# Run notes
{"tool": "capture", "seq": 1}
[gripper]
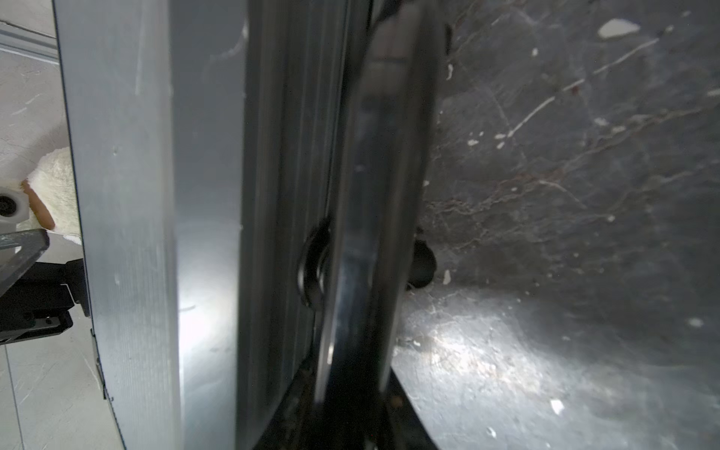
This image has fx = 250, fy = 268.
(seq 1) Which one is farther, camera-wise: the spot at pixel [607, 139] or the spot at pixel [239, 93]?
spot at pixel [607, 139]

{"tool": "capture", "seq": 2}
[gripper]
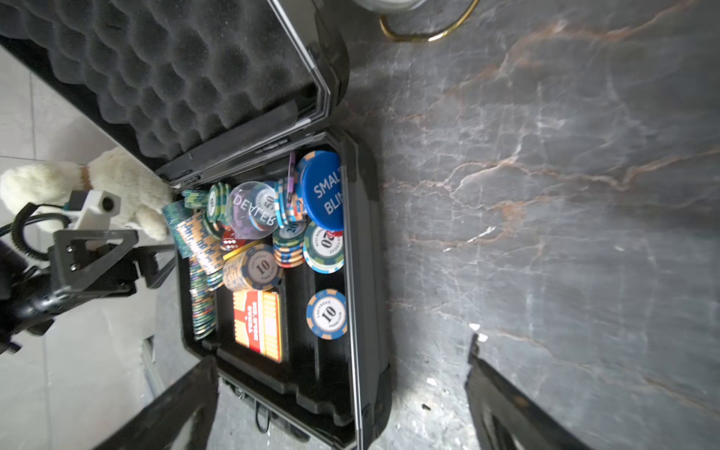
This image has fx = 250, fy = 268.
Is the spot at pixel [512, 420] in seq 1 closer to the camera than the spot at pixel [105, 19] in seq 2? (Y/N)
Y

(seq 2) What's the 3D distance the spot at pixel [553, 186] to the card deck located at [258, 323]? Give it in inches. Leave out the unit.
10.8

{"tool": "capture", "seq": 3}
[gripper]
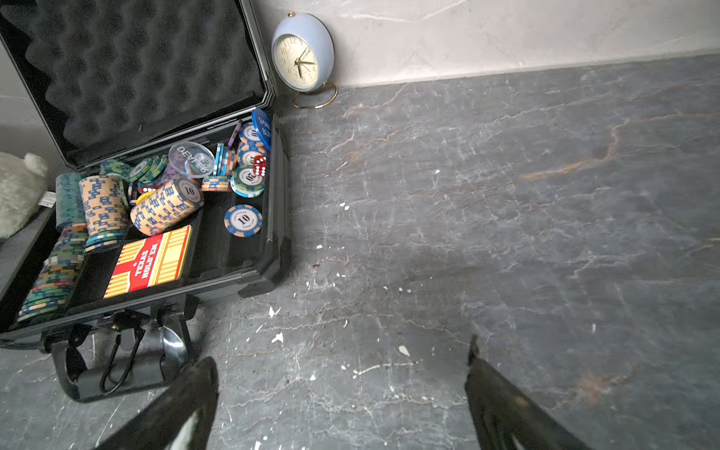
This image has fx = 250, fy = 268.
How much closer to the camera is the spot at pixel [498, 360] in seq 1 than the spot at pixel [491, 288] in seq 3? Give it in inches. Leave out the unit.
3.8

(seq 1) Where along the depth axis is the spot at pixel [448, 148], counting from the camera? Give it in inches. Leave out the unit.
4.7

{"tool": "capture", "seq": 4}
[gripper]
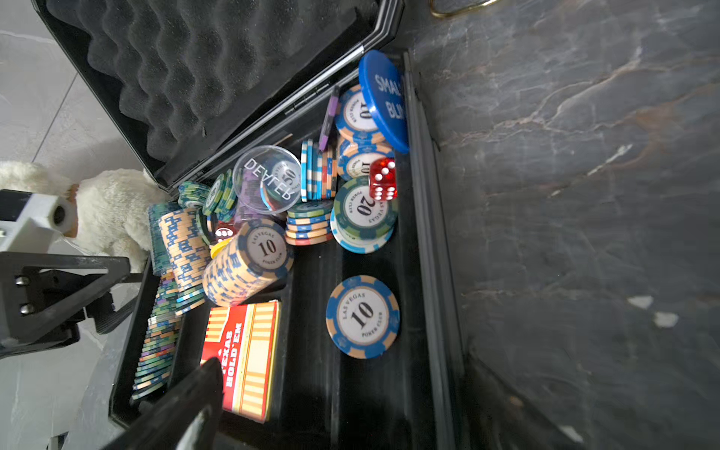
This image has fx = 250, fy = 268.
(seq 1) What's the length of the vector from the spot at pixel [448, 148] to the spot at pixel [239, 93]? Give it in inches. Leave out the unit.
3.9

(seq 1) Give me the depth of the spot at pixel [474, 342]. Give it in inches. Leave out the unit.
4.8

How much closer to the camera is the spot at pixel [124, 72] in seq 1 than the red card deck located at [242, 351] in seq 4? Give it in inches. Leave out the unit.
4.0

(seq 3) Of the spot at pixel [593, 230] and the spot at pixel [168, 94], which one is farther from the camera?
spot at pixel [168, 94]

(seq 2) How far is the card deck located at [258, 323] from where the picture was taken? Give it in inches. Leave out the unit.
10.7

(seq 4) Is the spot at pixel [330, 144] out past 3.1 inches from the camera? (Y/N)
Y

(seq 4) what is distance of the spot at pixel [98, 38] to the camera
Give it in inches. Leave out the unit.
9.8

